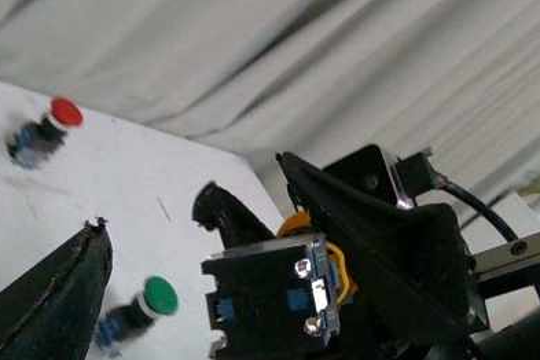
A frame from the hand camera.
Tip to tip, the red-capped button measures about three inches.
